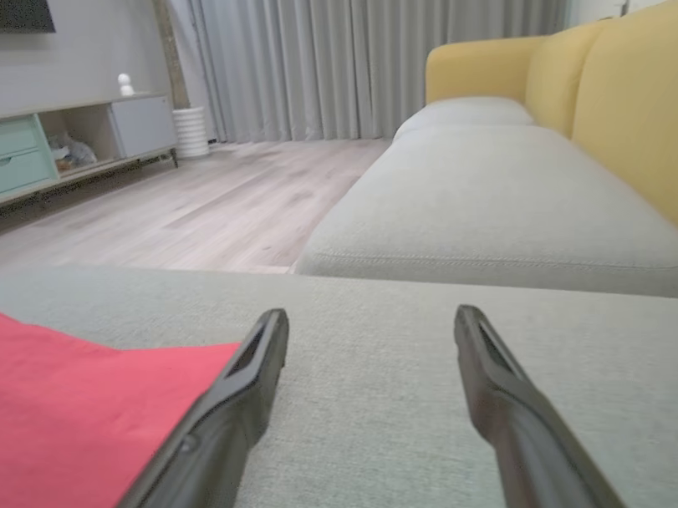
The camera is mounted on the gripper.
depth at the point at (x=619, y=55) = 1.0 m.
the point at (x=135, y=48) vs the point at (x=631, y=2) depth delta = 1.4 m.
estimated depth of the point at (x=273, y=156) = 3.2 m.
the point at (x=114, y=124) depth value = 2.5 m.
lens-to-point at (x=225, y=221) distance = 1.8 m.
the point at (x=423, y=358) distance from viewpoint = 0.3 m.
